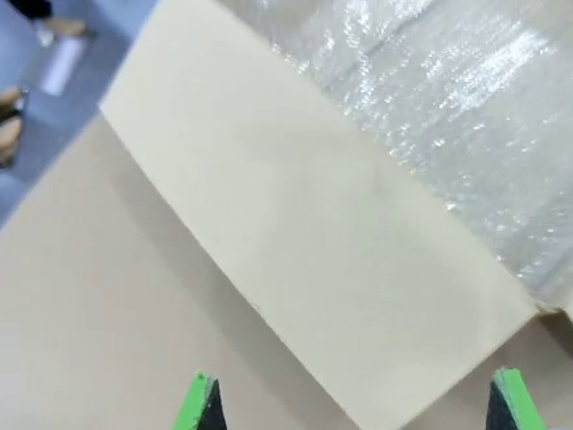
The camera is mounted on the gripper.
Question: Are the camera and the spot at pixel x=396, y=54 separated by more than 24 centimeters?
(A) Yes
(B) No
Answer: (A) Yes

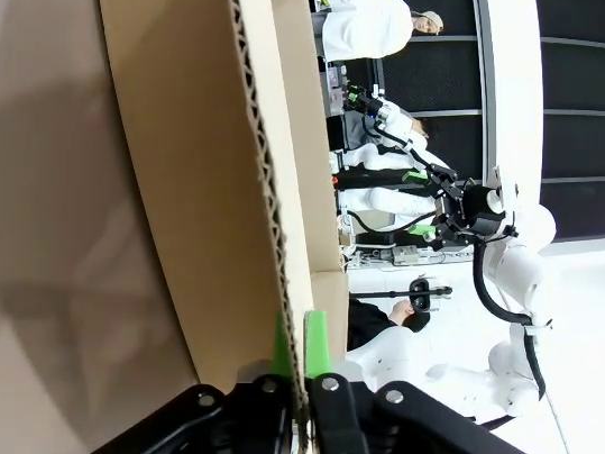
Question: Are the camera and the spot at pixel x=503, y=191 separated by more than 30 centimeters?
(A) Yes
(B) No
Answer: (A) Yes

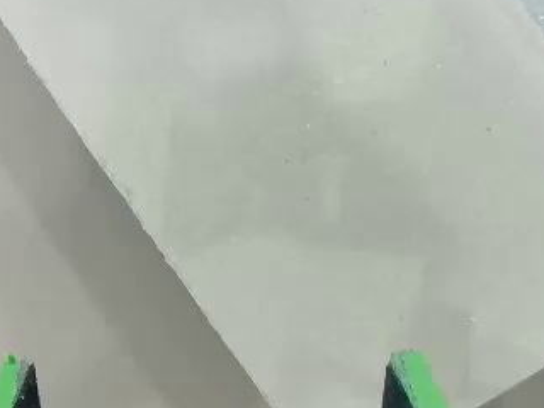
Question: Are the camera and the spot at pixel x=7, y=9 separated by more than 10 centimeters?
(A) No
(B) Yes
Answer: (B) Yes

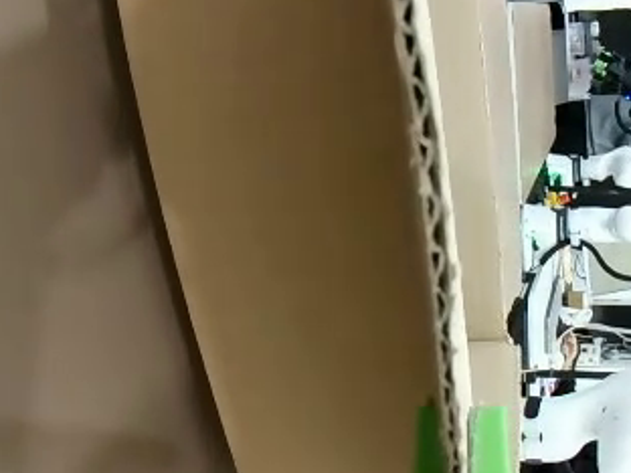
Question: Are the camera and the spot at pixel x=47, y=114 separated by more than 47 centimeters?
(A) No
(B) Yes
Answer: (A) No

